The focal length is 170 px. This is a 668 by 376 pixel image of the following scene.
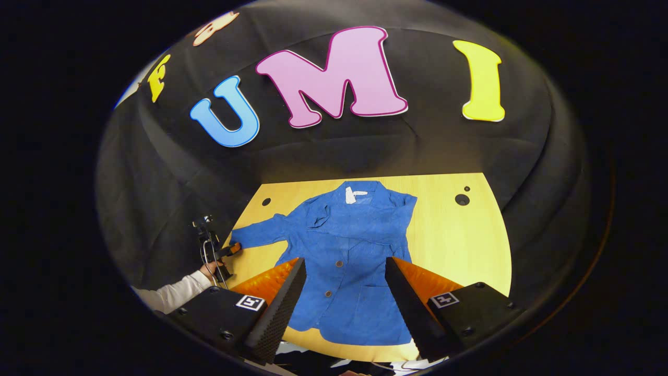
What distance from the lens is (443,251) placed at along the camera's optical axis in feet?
1.182

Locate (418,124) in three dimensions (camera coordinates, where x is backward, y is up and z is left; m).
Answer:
(-0.395, 0.218, -0.234)

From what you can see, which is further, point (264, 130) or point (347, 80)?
point (264, 130)

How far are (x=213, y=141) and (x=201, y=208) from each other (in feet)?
1.639

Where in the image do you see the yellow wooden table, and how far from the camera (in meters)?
(459, 245), 0.350 meters

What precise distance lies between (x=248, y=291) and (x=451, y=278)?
0.447 metres

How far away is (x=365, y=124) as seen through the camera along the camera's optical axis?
44.3 centimetres

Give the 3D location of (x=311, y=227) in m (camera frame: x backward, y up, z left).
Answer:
(-0.579, -0.141, 0.083)

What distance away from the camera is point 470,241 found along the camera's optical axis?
13.46 inches

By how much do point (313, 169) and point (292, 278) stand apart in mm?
635

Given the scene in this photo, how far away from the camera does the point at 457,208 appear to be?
1.441 feet

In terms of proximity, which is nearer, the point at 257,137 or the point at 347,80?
the point at 347,80

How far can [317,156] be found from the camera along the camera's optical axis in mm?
624

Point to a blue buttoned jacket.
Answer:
[349,245]

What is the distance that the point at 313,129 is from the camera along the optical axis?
498mm

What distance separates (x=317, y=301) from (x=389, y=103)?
0.608 m

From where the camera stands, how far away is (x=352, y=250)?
45.8cm

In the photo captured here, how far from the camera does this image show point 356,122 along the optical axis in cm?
44.5

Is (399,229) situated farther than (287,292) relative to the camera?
Yes
